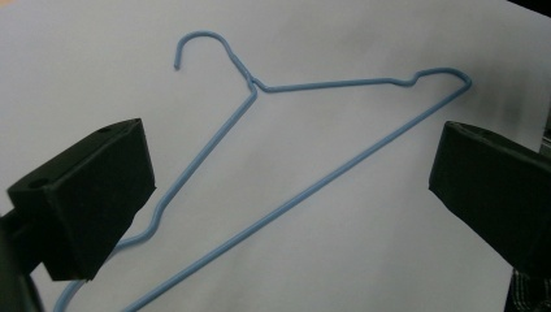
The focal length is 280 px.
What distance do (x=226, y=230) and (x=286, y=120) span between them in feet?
0.351

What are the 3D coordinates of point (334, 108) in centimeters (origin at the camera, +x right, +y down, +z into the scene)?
(5.4, -4.4, 25.9)

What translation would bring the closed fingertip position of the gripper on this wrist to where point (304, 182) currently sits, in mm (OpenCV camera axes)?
(18, 25, 112)

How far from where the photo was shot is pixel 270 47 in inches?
11.37

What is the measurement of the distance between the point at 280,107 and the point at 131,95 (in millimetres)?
128

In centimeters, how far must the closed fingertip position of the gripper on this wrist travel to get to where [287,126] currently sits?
13.8

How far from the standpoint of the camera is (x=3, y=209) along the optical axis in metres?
0.186

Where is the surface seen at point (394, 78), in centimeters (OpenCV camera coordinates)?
(12.0, -7.8, 28.4)

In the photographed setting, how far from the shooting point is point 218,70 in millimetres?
266

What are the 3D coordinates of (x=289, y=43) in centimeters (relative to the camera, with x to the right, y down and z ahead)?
(1.4, -11.8, 29.4)

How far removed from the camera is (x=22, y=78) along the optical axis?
9.42 inches

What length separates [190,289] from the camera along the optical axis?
0.574 ft

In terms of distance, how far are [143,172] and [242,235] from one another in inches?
4.83

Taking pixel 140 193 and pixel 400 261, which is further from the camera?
pixel 400 261

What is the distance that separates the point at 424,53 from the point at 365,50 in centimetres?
6.8

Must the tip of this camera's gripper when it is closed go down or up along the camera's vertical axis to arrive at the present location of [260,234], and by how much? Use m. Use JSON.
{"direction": "down", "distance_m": 0.059}

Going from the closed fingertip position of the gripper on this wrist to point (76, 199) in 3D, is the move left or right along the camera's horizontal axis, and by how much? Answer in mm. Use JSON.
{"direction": "left", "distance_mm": 47}

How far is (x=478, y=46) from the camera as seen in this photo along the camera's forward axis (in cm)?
32.6

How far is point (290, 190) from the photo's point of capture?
21.5 cm

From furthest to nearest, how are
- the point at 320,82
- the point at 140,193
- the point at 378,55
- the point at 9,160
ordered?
1. the point at 378,55
2. the point at 320,82
3. the point at 9,160
4. the point at 140,193

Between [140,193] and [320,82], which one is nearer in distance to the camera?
[140,193]

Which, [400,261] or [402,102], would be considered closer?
[400,261]

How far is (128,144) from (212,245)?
13.0 cm

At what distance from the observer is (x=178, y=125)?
0.232 metres

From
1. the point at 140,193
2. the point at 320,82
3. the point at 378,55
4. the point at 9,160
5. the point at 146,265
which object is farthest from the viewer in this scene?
the point at 378,55

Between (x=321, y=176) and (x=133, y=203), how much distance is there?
16.5 cm

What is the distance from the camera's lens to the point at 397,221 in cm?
21.2
